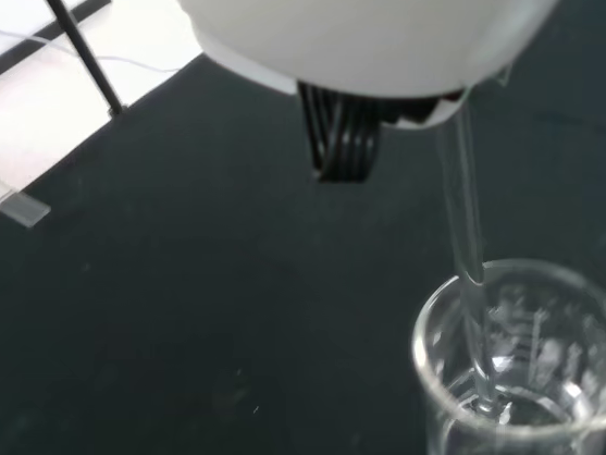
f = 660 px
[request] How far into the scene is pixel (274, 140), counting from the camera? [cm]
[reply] It's 47.4 centimetres away.
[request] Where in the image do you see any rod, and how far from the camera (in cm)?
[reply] (465, 258), 36.9 centimetres
